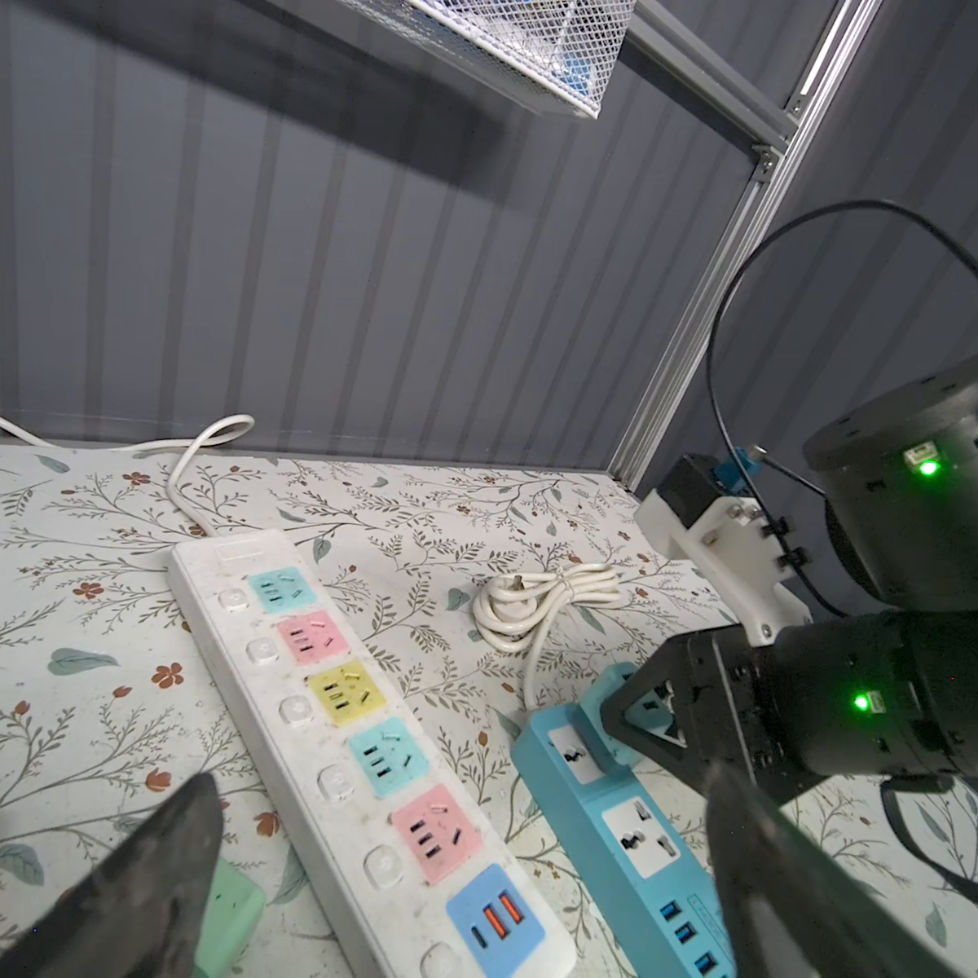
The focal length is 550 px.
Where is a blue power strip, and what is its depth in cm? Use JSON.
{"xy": [649, 884], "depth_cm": 27.2}
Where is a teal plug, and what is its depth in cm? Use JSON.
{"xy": [236, 901], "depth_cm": 21.5}
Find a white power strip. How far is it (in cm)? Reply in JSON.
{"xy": [432, 905], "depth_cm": 23.5}
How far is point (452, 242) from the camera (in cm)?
56.4
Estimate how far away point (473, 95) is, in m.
0.500
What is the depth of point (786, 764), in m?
0.226
